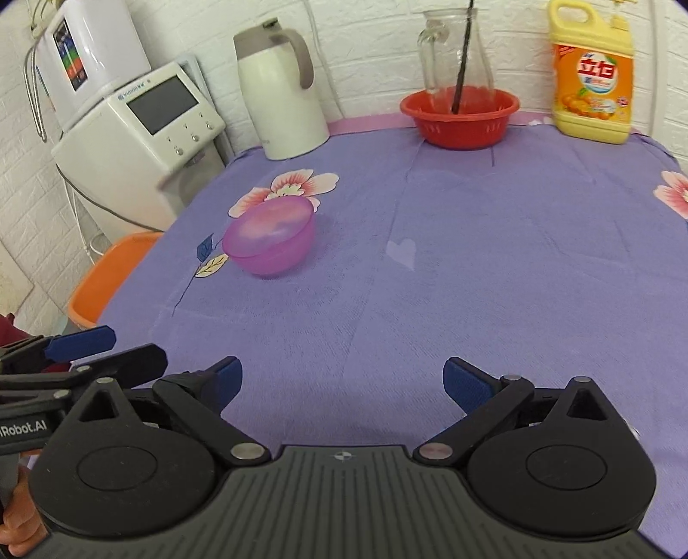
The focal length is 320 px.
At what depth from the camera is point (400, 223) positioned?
32.5 centimetres

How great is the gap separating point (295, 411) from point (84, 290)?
741 mm

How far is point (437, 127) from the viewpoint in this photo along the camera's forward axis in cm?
39.1

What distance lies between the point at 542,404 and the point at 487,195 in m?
0.30

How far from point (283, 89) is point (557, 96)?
1.463ft

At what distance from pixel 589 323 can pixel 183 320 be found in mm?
378

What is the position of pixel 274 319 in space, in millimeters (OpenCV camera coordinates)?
(-62, 35, 279)

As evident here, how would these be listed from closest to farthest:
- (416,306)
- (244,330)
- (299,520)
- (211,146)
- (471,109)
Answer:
1. (299,520)
2. (416,306)
3. (244,330)
4. (471,109)
5. (211,146)

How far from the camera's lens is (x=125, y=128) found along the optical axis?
448 millimetres

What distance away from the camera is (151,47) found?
1.695 feet

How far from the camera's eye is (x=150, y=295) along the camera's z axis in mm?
363

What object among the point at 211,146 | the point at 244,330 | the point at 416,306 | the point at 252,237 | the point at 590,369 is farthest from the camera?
the point at 211,146

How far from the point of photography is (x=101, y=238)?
2.596 feet

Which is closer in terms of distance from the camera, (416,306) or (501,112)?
(416,306)

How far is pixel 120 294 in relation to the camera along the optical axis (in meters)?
0.39

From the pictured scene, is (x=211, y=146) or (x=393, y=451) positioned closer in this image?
(x=393, y=451)

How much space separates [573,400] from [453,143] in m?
0.42

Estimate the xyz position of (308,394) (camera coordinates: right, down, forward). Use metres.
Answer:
(-0.026, 0.082, 0.220)

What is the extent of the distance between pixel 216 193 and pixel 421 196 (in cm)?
35.7

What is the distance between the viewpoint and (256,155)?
605mm

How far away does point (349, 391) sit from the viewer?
213mm

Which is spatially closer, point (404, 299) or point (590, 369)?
point (590, 369)

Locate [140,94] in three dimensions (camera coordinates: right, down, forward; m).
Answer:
(-0.406, -0.367, 0.461)
